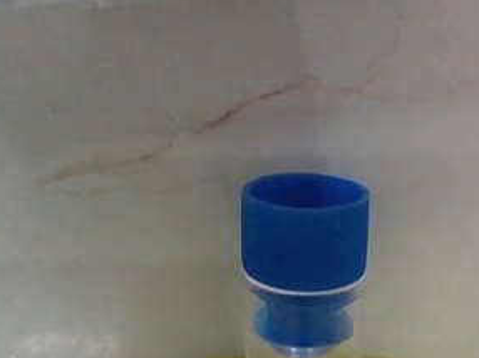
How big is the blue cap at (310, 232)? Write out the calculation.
Actual size ≈ 1.5 cm
Endpoints: (242, 232), (367, 232)
Size in pixels = 367 - 242 = 125 px
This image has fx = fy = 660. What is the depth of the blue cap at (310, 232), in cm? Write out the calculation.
Distance from the camera = focal length · actual size / size in pixels = 660 · 1.5 / 125 = 7.9 cm
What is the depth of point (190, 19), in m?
0.082
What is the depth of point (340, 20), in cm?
8.2
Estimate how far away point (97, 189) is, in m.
0.087
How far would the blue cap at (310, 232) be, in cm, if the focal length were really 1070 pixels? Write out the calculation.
Distance from the camera = focal length · actual size / size in pixels = 1070 · 1.5 / 125 = 12.8 cm
